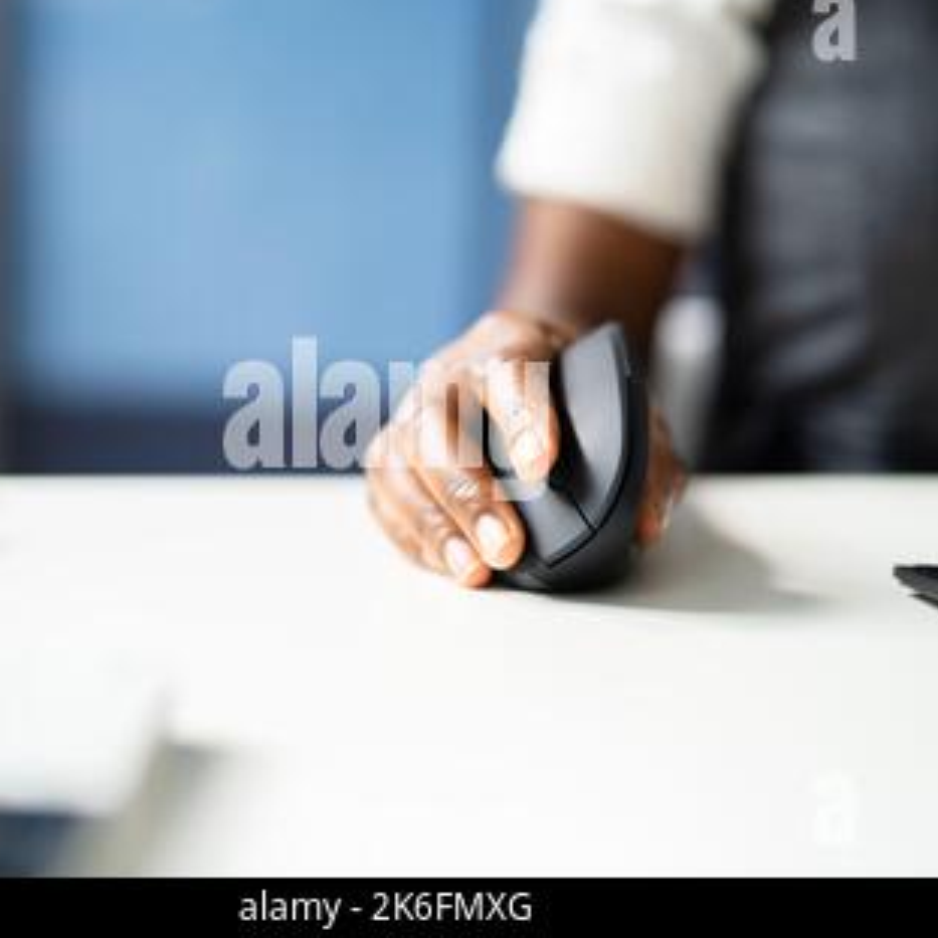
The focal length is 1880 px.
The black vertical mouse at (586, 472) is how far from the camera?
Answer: 0.553 m.
